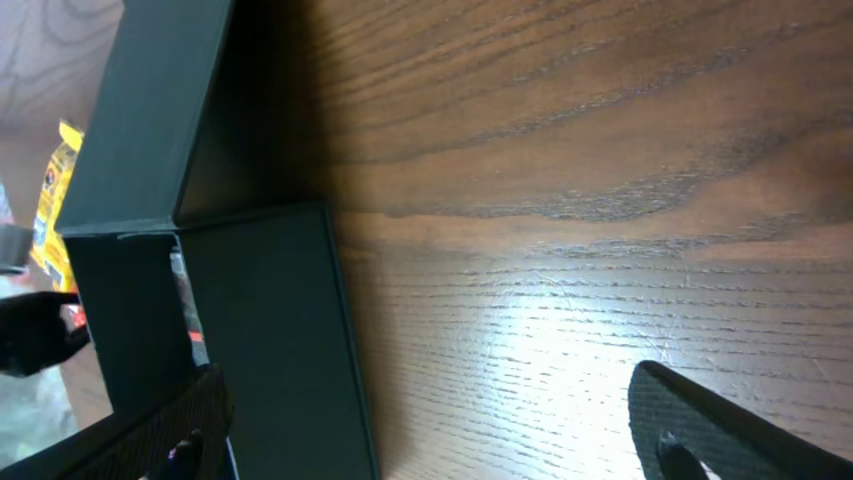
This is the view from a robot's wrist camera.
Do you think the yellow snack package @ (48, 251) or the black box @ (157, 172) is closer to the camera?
the black box
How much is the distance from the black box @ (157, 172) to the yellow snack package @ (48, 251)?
about 398 mm
